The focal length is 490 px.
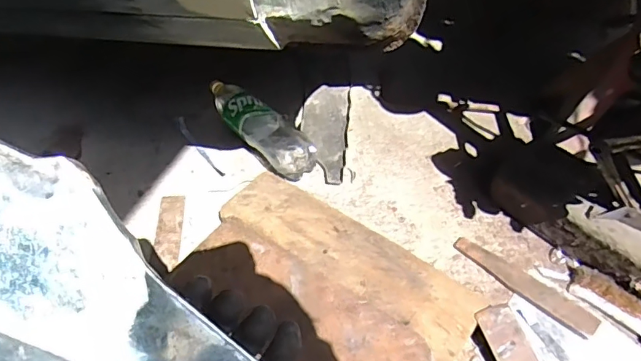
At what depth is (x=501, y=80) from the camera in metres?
1.284

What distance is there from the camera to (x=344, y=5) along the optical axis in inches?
20.59

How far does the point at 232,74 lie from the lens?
3.741 ft

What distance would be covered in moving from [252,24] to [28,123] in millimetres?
882

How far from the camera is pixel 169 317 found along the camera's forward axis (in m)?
0.329

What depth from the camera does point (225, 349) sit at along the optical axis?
0.333 meters

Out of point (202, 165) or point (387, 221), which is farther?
point (202, 165)

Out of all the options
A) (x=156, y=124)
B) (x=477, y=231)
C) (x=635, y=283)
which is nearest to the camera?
(x=635, y=283)

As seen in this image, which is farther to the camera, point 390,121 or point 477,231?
point 390,121

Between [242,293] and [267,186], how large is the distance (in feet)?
1.332

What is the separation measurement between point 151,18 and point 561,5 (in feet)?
3.486

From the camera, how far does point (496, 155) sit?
1.019 meters

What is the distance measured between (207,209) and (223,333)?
2.186 feet

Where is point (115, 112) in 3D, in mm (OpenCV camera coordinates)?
(-518, -171, 1229)

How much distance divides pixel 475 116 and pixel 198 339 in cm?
92.3

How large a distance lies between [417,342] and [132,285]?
329mm

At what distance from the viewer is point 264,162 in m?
1.022

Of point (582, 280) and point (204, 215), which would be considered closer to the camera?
point (582, 280)

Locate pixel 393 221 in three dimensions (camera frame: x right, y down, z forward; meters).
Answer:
(0.141, 0.080, 0.936)

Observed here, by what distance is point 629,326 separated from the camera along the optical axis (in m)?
0.787

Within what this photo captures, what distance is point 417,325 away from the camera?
0.768m

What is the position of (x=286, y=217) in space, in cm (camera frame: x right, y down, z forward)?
(-6.3, 6.9, 90.8)

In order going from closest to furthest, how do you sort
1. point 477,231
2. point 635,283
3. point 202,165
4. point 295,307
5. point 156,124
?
1. point 295,307
2. point 635,283
3. point 477,231
4. point 202,165
5. point 156,124
